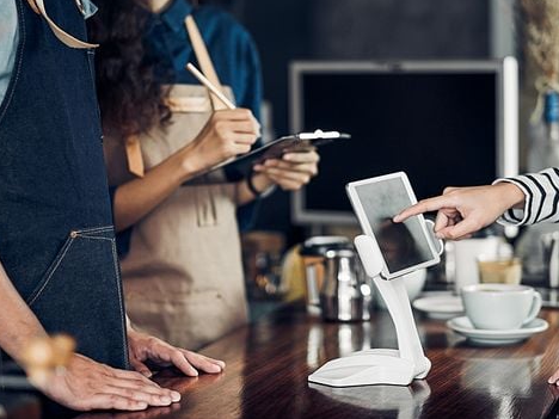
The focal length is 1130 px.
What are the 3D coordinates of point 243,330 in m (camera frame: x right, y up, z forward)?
(-0.08, -0.25, 2.36)

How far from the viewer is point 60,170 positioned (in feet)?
5.63

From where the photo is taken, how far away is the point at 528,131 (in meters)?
3.53

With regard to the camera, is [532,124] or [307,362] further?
[532,124]

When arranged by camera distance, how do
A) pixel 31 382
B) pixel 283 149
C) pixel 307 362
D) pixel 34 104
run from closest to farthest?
1. pixel 31 382
2. pixel 34 104
3. pixel 307 362
4. pixel 283 149

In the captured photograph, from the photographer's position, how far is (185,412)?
1.64 metres

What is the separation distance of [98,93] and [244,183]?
1.39 ft

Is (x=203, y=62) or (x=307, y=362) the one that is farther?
(x=203, y=62)

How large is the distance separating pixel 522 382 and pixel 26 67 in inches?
36.5

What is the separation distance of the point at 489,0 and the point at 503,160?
208 centimetres

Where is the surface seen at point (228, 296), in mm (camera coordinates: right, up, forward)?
(-117, -201, 2600)

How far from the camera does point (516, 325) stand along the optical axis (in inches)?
83.9

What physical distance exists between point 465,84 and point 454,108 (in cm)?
7

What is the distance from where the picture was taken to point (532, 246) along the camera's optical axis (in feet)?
9.95

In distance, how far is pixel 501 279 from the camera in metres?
2.51

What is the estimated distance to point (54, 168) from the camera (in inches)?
67.2

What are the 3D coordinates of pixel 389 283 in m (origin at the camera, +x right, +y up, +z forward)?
(0.18, -0.12, 1.79)

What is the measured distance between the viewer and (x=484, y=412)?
165 centimetres

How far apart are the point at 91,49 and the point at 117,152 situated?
65 centimetres

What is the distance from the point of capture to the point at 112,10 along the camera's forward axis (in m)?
2.40

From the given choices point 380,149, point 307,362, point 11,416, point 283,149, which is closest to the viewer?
point 11,416

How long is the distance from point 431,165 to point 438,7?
82.4 inches

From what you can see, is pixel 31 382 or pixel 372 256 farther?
pixel 372 256
